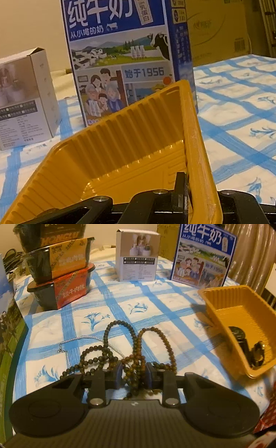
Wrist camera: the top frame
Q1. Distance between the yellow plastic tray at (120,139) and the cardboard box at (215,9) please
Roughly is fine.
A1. Close to 76 centimeters.

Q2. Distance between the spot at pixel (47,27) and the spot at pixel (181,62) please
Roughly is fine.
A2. Close to 101 centimeters.

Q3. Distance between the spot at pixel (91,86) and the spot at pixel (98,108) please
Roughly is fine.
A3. Close to 5 centimeters.

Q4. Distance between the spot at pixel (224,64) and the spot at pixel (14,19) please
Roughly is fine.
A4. Close to 101 centimeters.

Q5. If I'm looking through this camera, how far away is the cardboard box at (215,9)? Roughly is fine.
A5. Depth: 90 centimeters.

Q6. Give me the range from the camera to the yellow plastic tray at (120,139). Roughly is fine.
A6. 34 centimeters.

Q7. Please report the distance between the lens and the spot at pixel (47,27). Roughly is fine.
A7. 125 centimeters or so.

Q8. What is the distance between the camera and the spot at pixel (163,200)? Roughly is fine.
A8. Somewhere near 10 centimeters.

